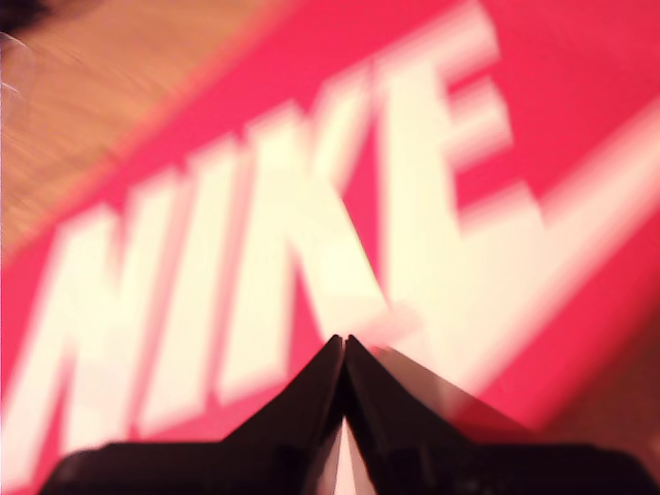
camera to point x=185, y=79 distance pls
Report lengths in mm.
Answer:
Close to 468 millimetres.
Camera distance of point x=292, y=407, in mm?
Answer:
90 millimetres, roughly.
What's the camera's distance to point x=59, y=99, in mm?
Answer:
545 millimetres from the camera.
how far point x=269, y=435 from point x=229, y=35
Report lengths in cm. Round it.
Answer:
Somewhere around 47 centimetres.
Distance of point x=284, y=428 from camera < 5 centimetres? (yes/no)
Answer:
No
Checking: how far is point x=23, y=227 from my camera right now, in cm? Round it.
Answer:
Estimated at 44 centimetres.
